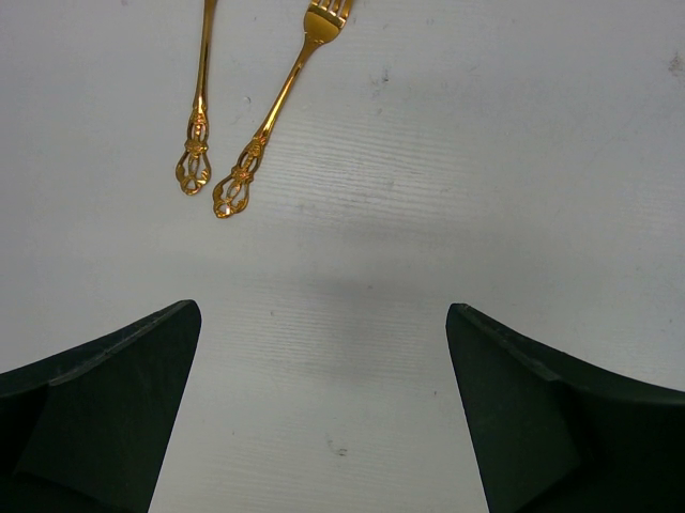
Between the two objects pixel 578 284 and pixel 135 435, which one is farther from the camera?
pixel 578 284

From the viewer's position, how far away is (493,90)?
27.9 cm

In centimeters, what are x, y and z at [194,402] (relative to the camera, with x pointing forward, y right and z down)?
(31.9, -11.1, 10.7)

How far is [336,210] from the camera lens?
295 mm

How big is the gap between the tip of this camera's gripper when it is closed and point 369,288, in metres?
0.153

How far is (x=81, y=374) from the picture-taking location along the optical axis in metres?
0.083

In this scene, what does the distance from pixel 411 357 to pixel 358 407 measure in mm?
55

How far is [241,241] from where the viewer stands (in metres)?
0.302

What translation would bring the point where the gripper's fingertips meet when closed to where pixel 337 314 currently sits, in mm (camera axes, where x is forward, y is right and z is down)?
(155, 5, 20)

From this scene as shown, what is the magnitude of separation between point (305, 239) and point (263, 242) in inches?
1.19

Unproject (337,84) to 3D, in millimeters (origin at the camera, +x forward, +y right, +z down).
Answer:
(286, -1, -122)

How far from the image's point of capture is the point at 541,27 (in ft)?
0.894

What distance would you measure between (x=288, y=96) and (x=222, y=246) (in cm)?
11.6

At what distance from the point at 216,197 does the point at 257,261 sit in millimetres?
54

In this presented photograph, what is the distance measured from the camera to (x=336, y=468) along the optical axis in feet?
1.043

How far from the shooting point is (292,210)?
0.976 ft

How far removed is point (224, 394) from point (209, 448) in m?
0.046

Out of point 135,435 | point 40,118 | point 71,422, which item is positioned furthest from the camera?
point 40,118

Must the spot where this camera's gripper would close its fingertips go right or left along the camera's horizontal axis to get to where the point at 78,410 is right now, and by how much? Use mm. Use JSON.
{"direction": "left", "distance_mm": 46}

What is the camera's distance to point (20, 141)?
1.000 ft

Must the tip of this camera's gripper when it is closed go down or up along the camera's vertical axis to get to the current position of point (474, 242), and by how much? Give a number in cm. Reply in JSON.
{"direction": "up", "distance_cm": 3.2}

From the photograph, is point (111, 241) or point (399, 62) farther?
point (111, 241)

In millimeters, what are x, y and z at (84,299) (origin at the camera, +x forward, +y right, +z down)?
(316, -194, 28)

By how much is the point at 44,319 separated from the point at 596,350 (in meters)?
0.412

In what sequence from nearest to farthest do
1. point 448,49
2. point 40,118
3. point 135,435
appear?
point 135,435
point 448,49
point 40,118

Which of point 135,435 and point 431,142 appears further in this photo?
point 431,142

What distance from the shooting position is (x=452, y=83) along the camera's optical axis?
0.920ft
